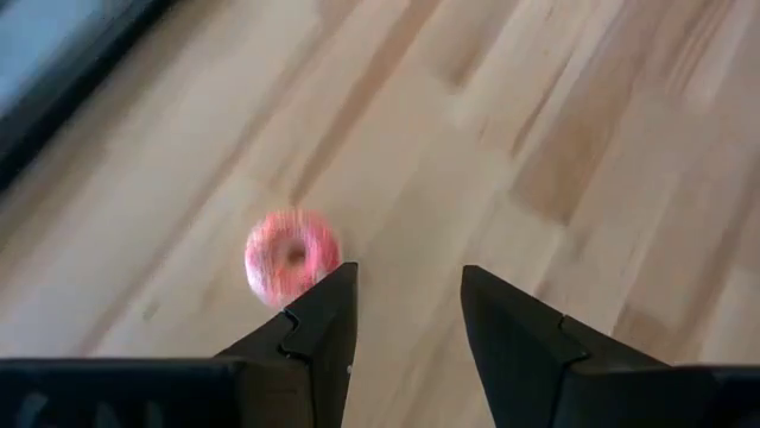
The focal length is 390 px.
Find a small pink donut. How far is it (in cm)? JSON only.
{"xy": [291, 247], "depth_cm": 21.0}
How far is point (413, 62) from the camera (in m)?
0.271
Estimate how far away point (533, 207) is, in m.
0.240
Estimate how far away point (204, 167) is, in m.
0.242
